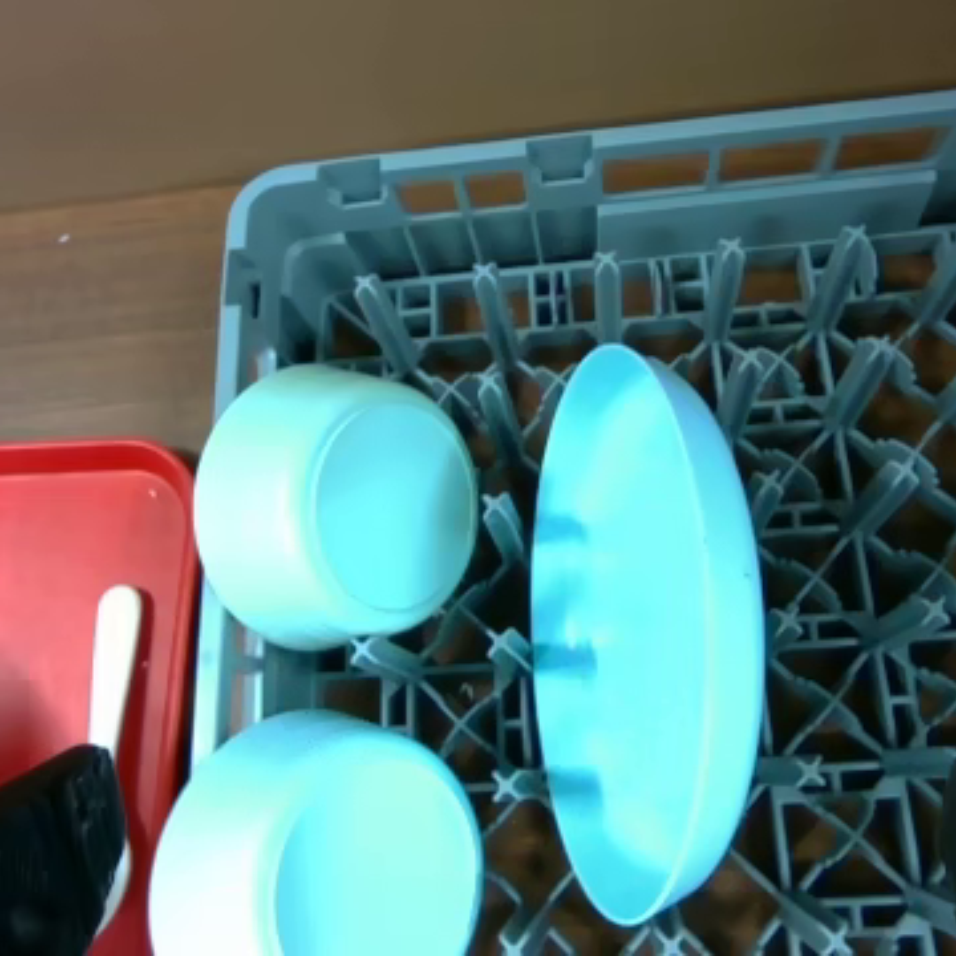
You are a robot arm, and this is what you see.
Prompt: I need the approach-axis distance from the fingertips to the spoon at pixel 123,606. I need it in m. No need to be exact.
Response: Around 0.29 metres

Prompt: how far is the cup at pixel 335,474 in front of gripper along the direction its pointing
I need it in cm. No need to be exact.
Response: Around 21 centimetres

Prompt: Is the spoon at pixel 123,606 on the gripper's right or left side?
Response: Left

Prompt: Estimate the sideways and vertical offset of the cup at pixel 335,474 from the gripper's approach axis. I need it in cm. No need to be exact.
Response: 7 centimetres left, then 6 centimetres down

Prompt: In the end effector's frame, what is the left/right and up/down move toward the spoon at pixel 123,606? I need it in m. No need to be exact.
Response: 0.20 metres left, then 0.16 metres down

